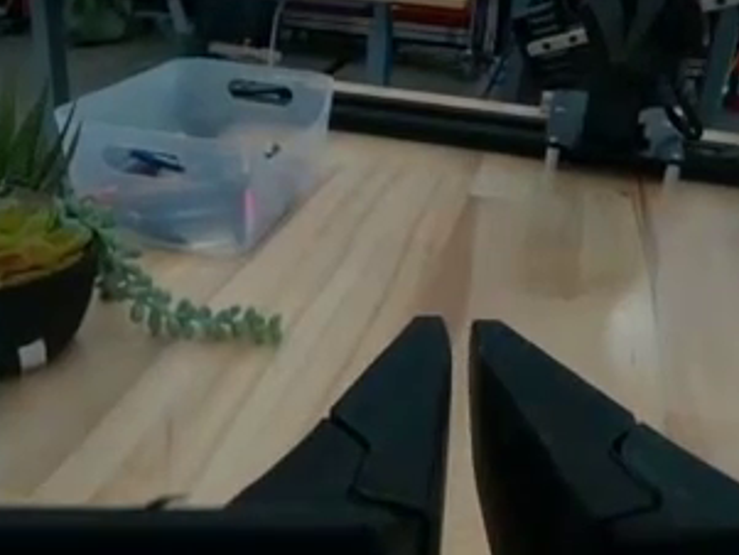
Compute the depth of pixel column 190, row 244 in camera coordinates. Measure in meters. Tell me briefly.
I'd say 0.526 metres.
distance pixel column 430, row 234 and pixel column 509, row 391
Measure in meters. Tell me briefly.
Looks like 0.494 metres.
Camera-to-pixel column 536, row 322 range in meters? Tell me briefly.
I'd say 0.474 metres.
